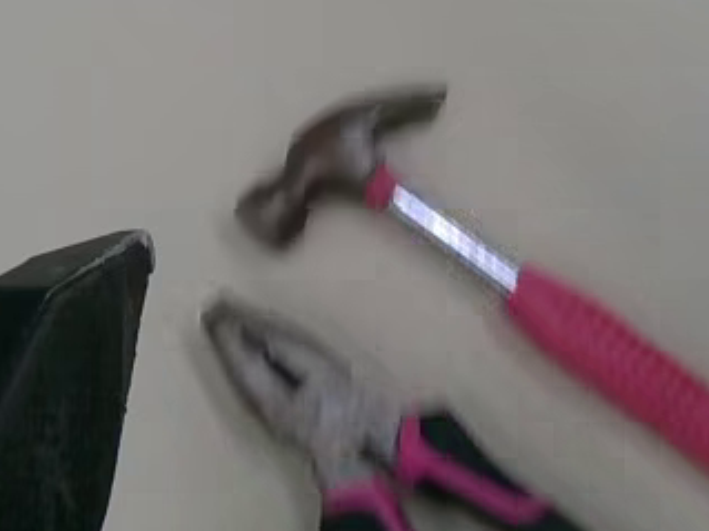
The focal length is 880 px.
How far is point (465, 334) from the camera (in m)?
0.255
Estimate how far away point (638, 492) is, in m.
0.241
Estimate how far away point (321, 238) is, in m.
0.261
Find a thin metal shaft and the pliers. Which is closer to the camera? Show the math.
Thin metal shaft: at (447, 234), depth: about 26.0 cm
Pliers: at (367, 445), depth: about 23.1 cm
Comparison: 23.1 < 26.0
Closer: pliers
